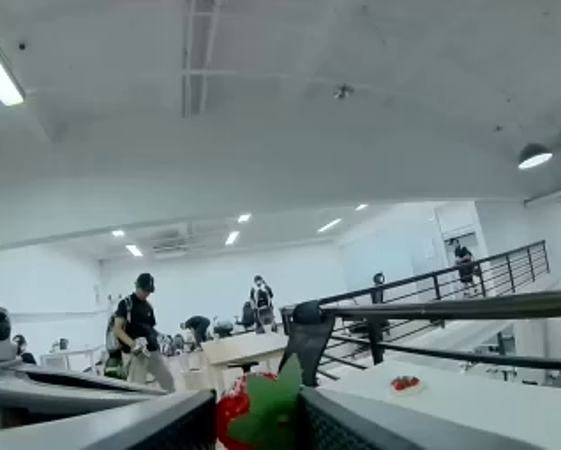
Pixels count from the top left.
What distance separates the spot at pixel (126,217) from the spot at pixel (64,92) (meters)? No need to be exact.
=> 1.5
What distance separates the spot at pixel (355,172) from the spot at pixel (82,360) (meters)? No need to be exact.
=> 6.4
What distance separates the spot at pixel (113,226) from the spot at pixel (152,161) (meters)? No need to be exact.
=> 0.8
